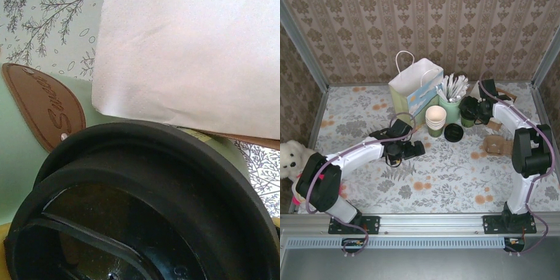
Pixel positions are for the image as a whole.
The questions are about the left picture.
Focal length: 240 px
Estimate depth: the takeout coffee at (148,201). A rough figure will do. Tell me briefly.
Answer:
I'd estimate 5 cm.
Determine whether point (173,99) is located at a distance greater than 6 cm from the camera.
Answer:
Yes
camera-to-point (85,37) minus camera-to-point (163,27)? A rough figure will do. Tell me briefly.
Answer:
Just about 9 cm.
